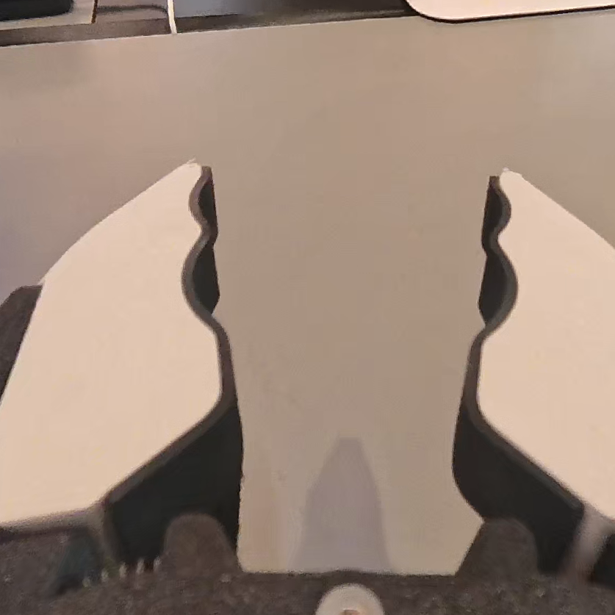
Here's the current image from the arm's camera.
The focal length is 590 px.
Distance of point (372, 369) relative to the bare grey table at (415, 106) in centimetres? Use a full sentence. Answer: Between the bare grey table at (415, 106) and point (372, 369), the distance is 19 centimeters.
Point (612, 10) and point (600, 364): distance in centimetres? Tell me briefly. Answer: Straight-line distance, point (612, 10) to point (600, 364): 47 centimeters.
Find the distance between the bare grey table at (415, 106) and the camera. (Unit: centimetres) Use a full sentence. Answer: The distance between the camera and the bare grey table at (415, 106) comes out to 34 centimeters.
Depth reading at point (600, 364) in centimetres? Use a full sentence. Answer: From the viewpoint of this photo, point (600, 364) is 8 centimeters away.
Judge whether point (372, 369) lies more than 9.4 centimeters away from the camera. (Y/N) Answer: Y
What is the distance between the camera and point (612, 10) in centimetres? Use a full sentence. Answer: In this image, the depth of point (612, 10) is roughly 42 centimeters.
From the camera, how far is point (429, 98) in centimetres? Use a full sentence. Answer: The range from the camera to point (429, 98) is 34 centimeters.
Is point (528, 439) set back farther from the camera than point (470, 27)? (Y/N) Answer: N
